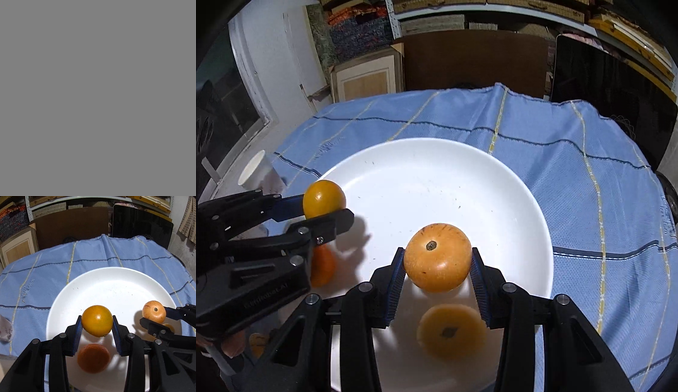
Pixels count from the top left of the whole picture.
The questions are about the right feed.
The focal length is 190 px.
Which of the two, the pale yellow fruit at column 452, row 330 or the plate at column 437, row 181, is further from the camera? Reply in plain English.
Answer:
It would be the plate.
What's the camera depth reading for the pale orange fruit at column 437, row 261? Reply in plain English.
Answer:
Around 3.8 inches.
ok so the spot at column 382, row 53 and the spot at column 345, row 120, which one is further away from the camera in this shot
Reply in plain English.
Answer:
The spot at column 382, row 53 is the more distant one.
